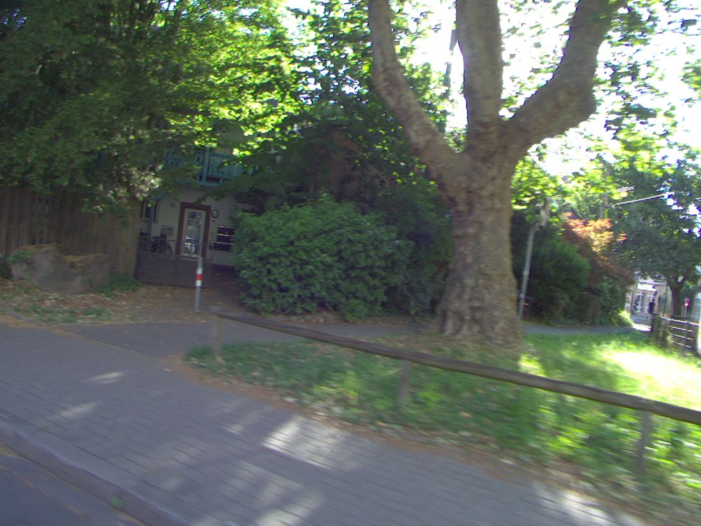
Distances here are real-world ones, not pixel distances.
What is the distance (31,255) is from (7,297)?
168 centimetres

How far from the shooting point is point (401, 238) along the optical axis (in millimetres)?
14024

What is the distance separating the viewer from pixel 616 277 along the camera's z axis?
24826mm

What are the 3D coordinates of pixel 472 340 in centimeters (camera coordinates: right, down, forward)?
(213, 131, 930)

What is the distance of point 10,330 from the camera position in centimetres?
643

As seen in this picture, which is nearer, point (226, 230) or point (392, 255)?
point (392, 255)

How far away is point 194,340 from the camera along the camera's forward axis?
6599 mm

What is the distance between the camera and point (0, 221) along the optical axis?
11.3 metres

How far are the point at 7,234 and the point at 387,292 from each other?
28.1 ft

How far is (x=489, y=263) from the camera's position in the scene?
31.4 ft

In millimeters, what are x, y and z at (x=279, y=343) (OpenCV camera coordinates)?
(-981, 1068, 7370)

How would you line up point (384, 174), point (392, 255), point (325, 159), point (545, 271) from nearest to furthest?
point (392, 255) < point (325, 159) < point (384, 174) < point (545, 271)

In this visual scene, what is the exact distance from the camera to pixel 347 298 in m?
12.0

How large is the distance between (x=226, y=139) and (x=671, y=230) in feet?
111

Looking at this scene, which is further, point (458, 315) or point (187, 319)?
point (458, 315)

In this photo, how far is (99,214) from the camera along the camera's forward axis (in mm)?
9841

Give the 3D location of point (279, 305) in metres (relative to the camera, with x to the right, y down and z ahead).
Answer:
(-1.35, 0.78, 10.05)

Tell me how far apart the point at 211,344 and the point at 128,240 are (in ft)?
21.9

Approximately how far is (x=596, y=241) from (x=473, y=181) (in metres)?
18.8

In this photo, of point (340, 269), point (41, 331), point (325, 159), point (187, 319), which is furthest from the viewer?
point (325, 159)

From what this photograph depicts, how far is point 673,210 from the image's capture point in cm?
3368

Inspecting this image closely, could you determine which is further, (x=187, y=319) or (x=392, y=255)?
(x=392, y=255)

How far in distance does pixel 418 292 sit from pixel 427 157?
4.60m
